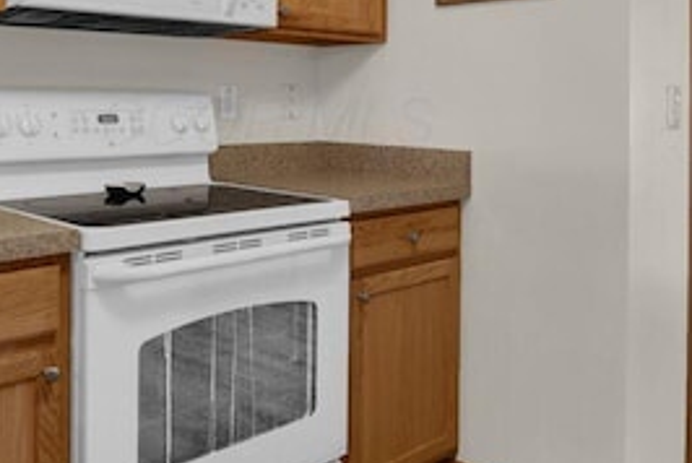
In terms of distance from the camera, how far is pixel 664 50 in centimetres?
224

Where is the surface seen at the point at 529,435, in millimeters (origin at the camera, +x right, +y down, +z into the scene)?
(492, 545, 2407)

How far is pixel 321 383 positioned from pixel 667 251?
1.02m

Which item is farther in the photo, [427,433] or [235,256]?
[427,433]

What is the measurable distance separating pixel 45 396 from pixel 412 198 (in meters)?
1.11

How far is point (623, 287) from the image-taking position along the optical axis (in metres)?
2.16

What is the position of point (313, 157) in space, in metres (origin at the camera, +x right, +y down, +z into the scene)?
(-0.12, -0.26, 2.85)

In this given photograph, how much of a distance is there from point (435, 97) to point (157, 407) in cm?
131

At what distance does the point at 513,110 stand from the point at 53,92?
49.6 inches

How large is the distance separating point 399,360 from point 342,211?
0.52 meters

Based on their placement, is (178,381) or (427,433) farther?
(427,433)

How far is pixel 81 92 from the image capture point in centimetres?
212

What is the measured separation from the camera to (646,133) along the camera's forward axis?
2186 mm

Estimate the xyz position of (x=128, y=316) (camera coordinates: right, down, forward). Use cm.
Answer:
(-42, 16, 159)

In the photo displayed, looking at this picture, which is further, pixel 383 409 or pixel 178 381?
pixel 383 409

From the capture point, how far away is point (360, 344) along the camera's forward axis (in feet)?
7.20

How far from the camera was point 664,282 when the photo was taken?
7.67 ft

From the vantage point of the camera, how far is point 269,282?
186cm

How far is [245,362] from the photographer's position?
6.09 feet

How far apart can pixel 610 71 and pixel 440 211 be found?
60 cm

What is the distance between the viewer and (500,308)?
7.98 feet
